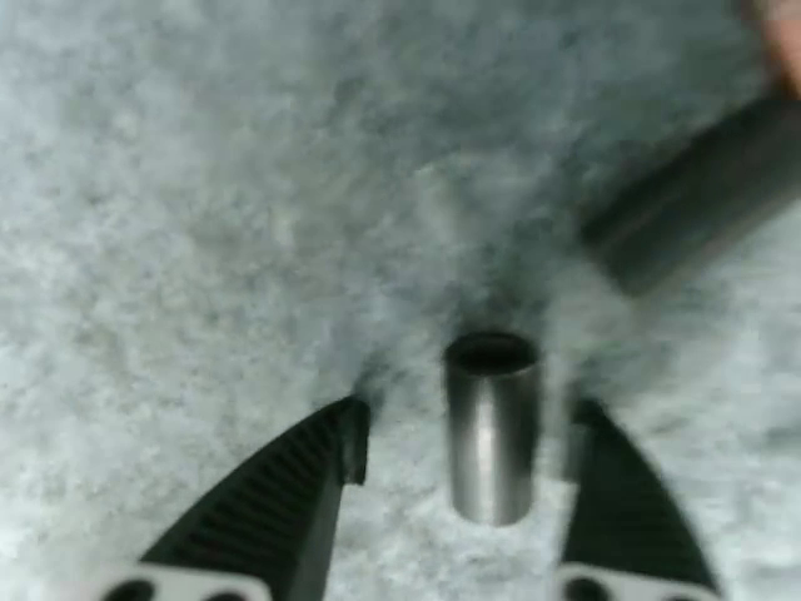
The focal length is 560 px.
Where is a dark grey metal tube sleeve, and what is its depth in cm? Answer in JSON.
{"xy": [491, 407], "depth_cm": 10.8}
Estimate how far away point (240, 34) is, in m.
0.091
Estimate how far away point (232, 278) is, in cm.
10.7
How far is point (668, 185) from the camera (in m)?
0.100
